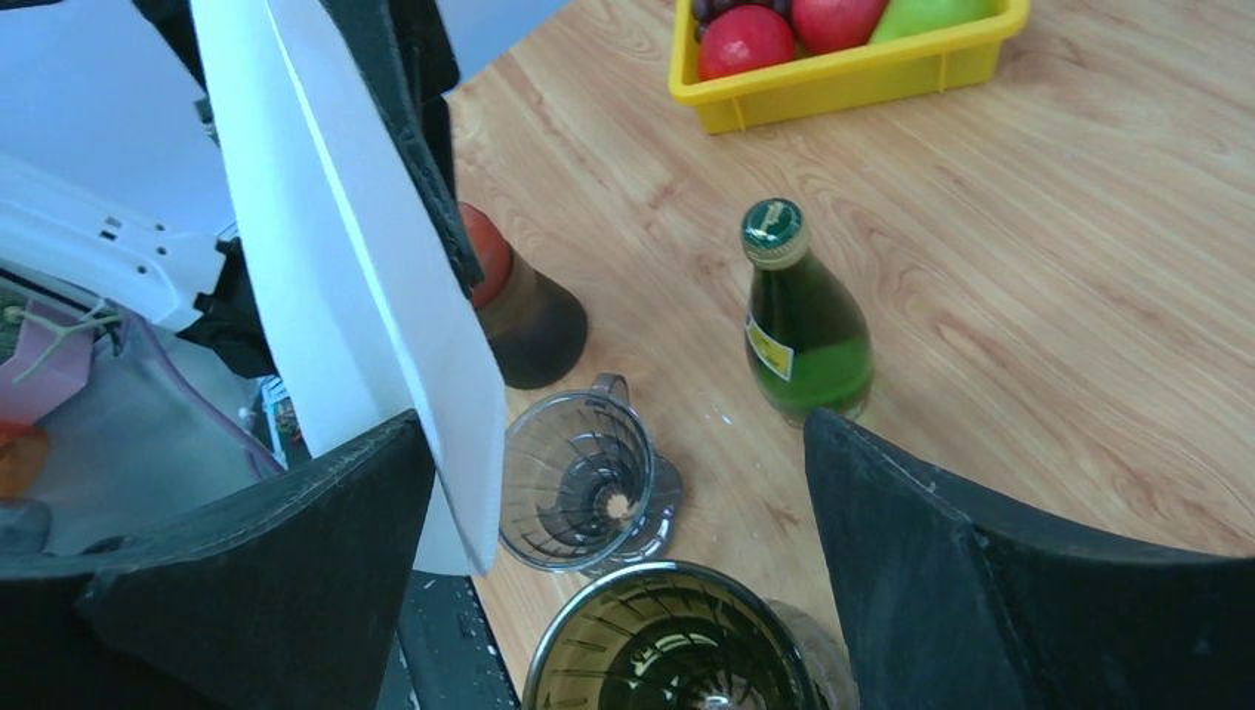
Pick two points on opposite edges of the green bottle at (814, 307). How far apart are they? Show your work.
True span: about 5.5 cm
Opposite edges: (747, 317), (856, 302)
Span in pixels = sqrt((856 - 747)^2 + (317 - 302)^2) = 110 px
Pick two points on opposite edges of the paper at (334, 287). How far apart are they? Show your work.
True span: about 4.0 cm
Opposite edges: (261, 316), (441, 247)
Span in pixels = sqrt((441 - 261)^2 + (316 - 247)^2) = 193 px
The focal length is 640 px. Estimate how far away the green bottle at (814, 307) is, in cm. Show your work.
Depth = focal length * true span / span in pixels = 640 * 5.5 / 110 = 32.0 cm
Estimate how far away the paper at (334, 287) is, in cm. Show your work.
Depth = focal length * true span / span in pixels = 640 * 4.0 / 193 = 13.3 cm
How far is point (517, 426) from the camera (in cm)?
39.4
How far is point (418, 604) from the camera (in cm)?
9.6
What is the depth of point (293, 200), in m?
0.127
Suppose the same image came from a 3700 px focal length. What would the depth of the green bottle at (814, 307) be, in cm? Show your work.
Depth = focal length * true span / span in pixels = 3700 * 5.5 / 110 = 185.0 cm
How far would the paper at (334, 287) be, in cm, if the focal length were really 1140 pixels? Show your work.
Depth = focal length * true span / span in pixels = 1140 * 4.0 / 193 = 23.6 cm
